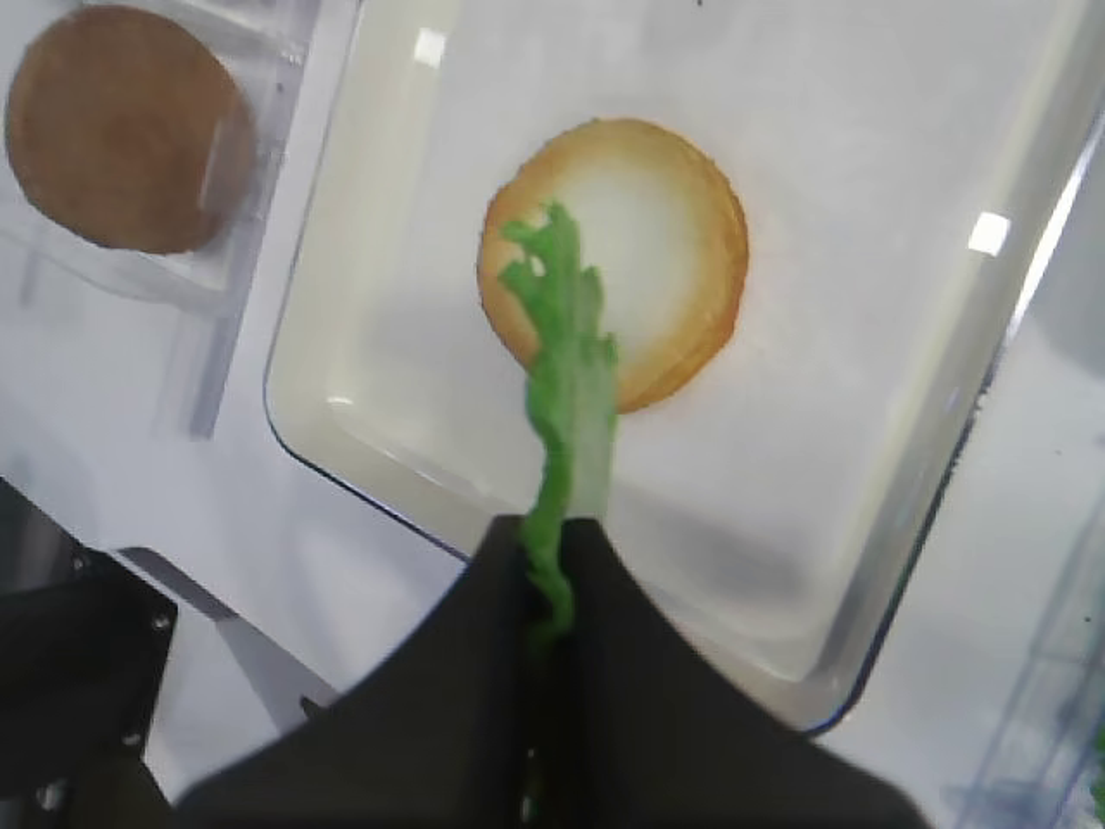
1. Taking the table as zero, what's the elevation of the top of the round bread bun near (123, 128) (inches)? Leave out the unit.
3.9
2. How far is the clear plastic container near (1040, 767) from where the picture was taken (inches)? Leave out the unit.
9.2
